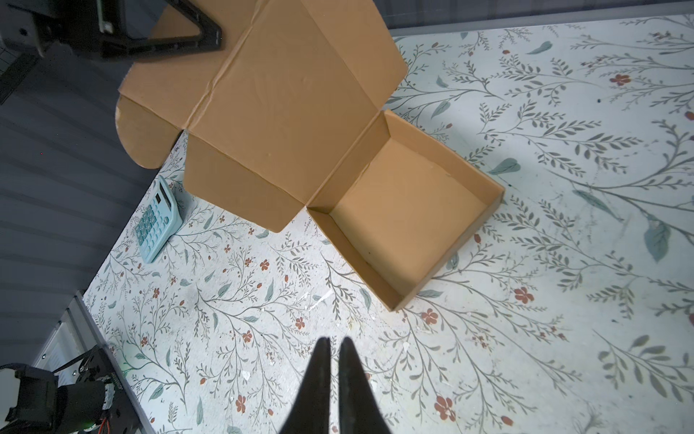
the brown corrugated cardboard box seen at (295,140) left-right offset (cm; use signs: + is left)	4.5
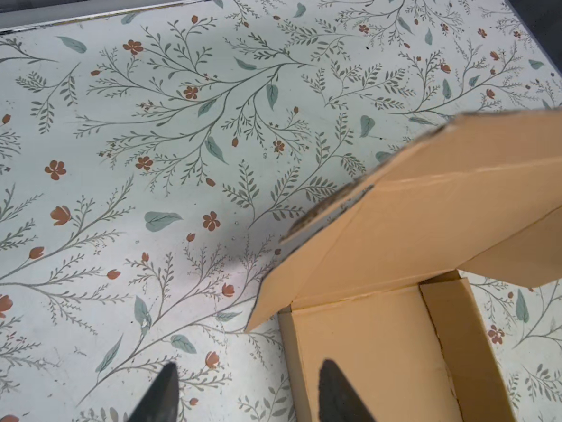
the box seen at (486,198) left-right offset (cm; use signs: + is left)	-12.4
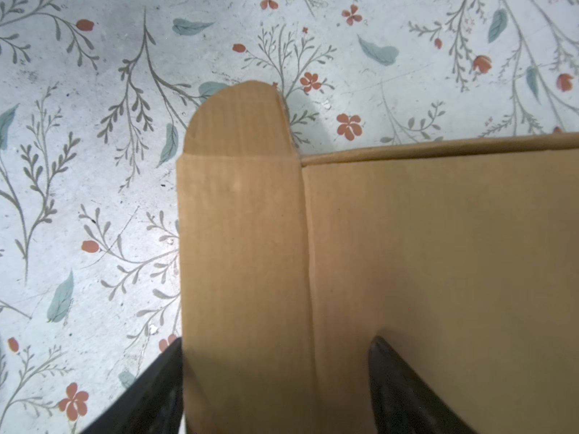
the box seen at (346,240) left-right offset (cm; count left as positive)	-2.6
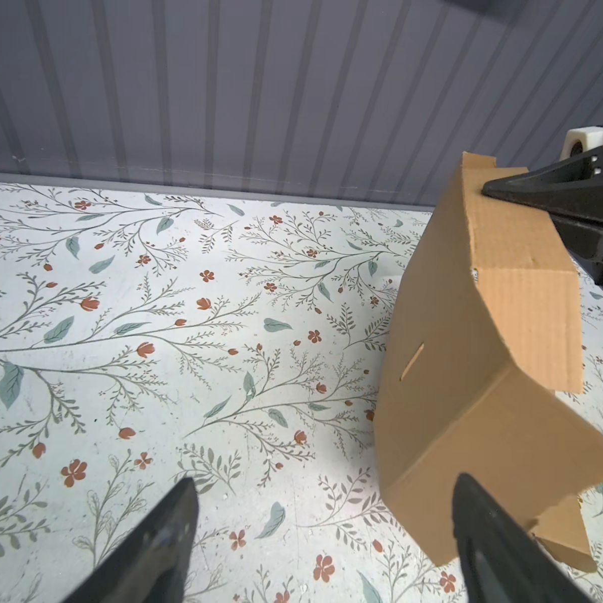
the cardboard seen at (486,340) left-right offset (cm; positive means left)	-7.4
